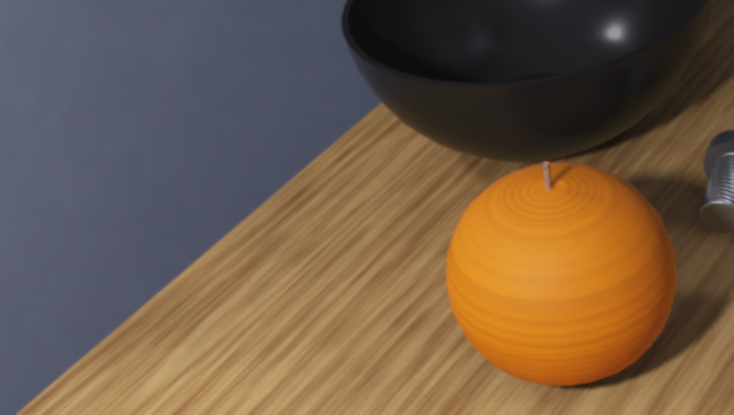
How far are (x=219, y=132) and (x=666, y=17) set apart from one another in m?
0.529

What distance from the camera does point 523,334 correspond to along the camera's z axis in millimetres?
418

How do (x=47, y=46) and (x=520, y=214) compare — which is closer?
(x=520, y=214)

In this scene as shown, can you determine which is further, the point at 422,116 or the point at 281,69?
the point at 281,69

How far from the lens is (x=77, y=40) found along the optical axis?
3.003 feet

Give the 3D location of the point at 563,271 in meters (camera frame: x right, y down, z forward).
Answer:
(0.063, 0.021, 0.410)

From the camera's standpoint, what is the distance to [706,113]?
0.578 meters

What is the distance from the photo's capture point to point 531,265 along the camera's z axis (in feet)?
1.353

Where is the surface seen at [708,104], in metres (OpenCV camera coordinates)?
(0.156, -0.047, 0.584)

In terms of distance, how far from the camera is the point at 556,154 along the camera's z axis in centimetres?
54.4

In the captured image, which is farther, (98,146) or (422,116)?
(98,146)

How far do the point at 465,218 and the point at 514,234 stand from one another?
2.9 centimetres

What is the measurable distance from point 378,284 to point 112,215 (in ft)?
1.645

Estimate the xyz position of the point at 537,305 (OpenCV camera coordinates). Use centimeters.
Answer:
(5.5, 3.2, 41.2)

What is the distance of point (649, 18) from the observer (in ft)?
1.984

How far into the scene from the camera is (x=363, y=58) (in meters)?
0.541

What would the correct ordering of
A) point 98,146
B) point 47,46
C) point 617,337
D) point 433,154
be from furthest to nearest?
point 98,146
point 47,46
point 433,154
point 617,337

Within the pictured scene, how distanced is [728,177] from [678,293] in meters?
0.055

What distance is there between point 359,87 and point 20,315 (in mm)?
403

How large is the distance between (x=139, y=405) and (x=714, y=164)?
0.250 meters

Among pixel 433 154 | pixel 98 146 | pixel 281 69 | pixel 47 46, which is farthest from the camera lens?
pixel 281 69

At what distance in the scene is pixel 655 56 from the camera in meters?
0.509

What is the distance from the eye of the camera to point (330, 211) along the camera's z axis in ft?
1.873
